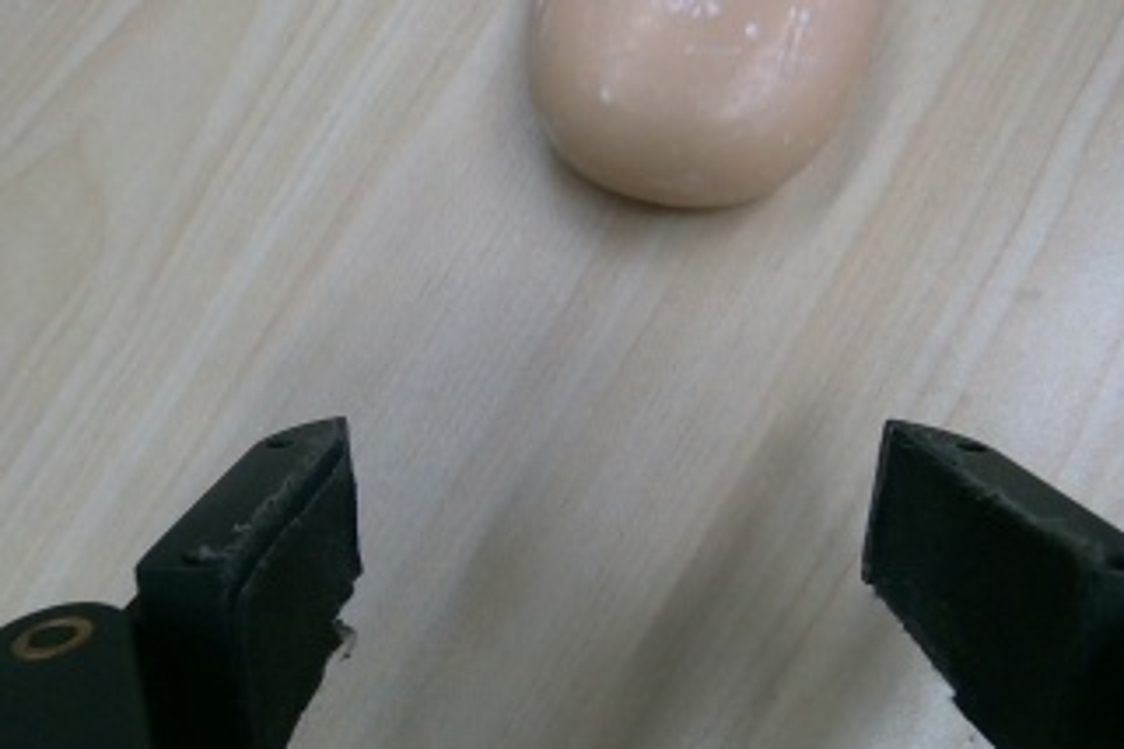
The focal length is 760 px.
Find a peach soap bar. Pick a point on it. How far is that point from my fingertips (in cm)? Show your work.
Where the fingertips would meet: at (611, 470), depth ≈ 11.4 cm
Peach soap bar: at (702, 89), depth ≈ 11.5 cm
Ahead = object depth - fingertip depth = 11.5 - 11.4 = 0.1 cm
Right of the fingertips ≈ 1.4 cm
Down from the fingertips ≈ -5.8 cm
Total distance = sqrt(ahead^2 + right^2 + down^2) = sqrt(0.1^2 + 1.4^2 + (-5.8)^2) = 6.0 cm
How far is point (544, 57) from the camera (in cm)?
12.4
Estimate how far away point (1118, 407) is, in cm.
12.3
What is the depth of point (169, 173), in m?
0.154
